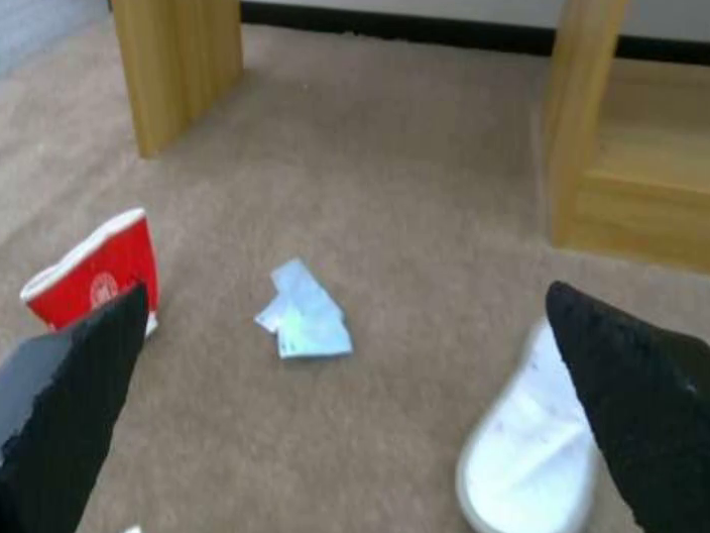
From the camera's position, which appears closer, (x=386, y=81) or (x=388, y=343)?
(x=388, y=343)

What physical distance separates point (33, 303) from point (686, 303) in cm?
75.6

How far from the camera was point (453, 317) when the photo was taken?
1.981ft

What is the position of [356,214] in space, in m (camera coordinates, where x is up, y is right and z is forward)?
(0.059, -0.001, 0.750)

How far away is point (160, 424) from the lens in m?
0.486

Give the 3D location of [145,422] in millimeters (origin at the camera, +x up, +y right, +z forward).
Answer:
(-123, -221, 485)

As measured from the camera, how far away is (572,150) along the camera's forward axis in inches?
25.47

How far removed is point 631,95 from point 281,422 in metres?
0.682

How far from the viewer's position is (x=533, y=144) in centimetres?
90.5

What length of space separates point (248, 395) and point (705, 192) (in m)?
0.577

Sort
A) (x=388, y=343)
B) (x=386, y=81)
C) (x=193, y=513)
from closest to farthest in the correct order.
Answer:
(x=193, y=513) → (x=388, y=343) → (x=386, y=81)

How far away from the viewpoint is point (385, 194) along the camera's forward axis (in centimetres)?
79.1

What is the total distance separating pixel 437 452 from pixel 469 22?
958 mm

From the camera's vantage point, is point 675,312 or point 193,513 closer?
point 193,513

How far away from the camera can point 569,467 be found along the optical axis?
439mm

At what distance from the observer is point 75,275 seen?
49.0cm

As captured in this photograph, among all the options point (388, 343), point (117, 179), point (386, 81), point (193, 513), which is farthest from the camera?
point (386, 81)

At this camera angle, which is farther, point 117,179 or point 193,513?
point 117,179

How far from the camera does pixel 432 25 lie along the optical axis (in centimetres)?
123.9

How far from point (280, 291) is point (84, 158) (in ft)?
1.669

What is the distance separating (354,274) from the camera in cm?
65.5

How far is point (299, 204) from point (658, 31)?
2.912ft

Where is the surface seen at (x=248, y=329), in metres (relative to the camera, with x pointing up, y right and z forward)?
(-0.058, -0.132, 0.581)
